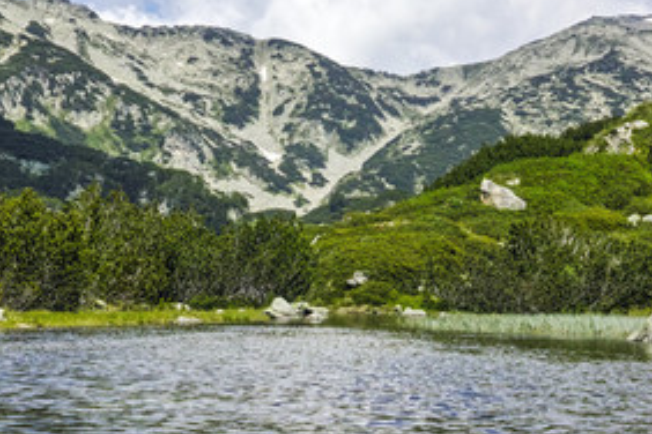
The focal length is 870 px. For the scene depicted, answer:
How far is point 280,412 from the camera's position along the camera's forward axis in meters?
31.2

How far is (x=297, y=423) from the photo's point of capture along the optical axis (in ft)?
93.4

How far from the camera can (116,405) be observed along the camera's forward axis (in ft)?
103

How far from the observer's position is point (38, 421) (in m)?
27.0

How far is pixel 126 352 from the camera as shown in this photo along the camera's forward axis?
2271 inches

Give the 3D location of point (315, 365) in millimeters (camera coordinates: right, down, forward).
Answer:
(-635, 9102, 51768)

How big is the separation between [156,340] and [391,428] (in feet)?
152

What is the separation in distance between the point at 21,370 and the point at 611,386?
28.9m

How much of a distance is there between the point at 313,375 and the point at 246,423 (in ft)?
59.3

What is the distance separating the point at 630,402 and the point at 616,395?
229 cm

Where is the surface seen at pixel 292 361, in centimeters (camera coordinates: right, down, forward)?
(-215, 936, 5491)

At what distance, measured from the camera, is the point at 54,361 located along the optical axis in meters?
48.7

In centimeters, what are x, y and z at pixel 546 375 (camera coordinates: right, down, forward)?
(1192, 865, 4635)

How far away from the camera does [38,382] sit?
37993mm

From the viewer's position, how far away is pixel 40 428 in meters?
25.7

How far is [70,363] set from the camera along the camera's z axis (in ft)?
156

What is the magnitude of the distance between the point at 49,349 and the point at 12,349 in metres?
2.46
